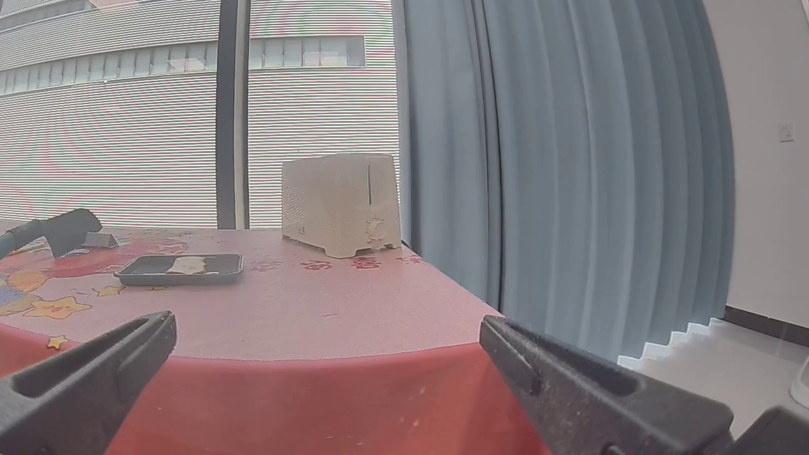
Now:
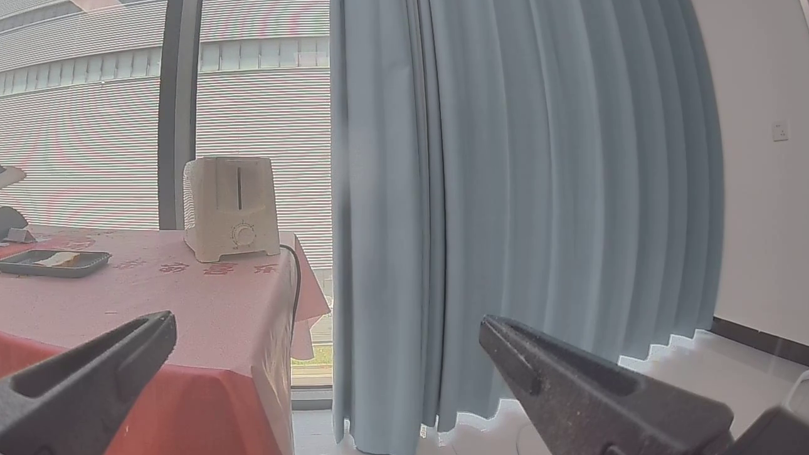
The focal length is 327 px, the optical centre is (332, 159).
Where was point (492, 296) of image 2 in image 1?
[541, 286]
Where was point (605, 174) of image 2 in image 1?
[634, 170]
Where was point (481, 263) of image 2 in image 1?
[532, 254]
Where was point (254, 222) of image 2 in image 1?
[384, 217]
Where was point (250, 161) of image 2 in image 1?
[378, 157]
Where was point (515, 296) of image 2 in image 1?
[560, 285]
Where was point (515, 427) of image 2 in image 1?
hidden
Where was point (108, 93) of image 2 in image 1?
[154, 90]
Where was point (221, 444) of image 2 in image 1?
[511, 406]
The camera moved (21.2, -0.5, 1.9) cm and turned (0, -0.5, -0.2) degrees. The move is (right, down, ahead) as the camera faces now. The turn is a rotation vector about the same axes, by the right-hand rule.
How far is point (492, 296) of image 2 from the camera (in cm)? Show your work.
Match in image 1: (541, 286)
Lens distortion: too large to triangulate
Depth ~ 94.9 cm
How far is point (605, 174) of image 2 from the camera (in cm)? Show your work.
Match in image 1: (634, 170)
Lens distortion: too large to triangulate
Depth ~ 98.4 cm
